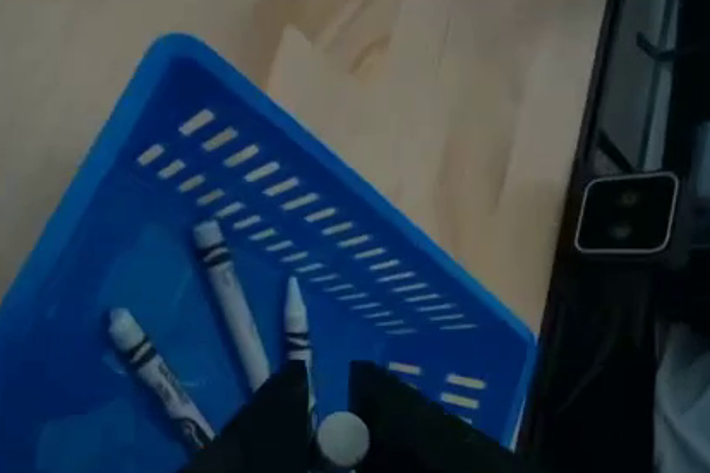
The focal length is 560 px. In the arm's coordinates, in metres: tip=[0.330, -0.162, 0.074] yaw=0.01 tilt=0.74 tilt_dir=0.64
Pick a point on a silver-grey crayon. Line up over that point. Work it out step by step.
Silver-grey crayon: at (335, 437)
Where the gripper would land: (172, 365)
Gap right in the image ≈ -0.015 m (measured parallel to the ground, though from here the point appears right of the landing spot)
Gap up in the image ≈ -0.006 m
Image right, in the arm's axes = (cos(yaw), sin(yaw)) = (cos(0.01), sin(0.01)) = (1.000, 0.010)
Image up, in the arm's axes = (-sin(yaw), cos(yaw)) = (-0.010, 1.000)
Move = gap right × image right + gap up × image up = -0.015 × (1.000, 0.010) + (-0.006) × (-0.010, 1.000) = (-0.015, -0.006) m
Target = tip + move = (0.330, -0.162) + (-0.015, -0.006) = (0.315, -0.168) m
Length of the move = √((-0.015)² + (-0.006)²) = 0.016 m
Lined up before the move (within 0.02 m)? 0.016 < 0.02, so yes
